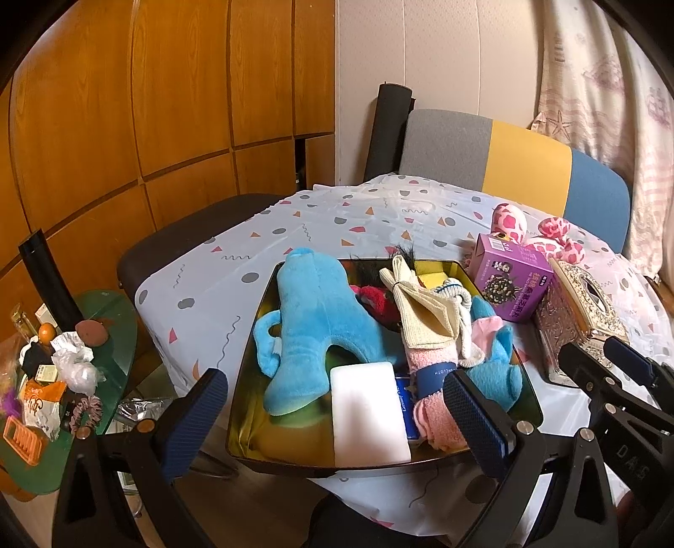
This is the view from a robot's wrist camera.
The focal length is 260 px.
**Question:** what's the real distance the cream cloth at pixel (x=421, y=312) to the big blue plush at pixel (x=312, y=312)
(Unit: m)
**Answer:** 0.105 metres

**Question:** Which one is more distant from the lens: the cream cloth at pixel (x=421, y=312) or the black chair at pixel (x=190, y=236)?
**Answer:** The black chair

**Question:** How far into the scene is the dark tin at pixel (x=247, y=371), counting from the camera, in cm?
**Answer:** 23.0 centimetres

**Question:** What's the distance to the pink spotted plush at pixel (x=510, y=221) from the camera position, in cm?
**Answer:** 35.5 centimetres

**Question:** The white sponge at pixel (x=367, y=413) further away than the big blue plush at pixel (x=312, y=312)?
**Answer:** No

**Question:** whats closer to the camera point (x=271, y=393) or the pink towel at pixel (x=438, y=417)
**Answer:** The pink towel at pixel (x=438, y=417)

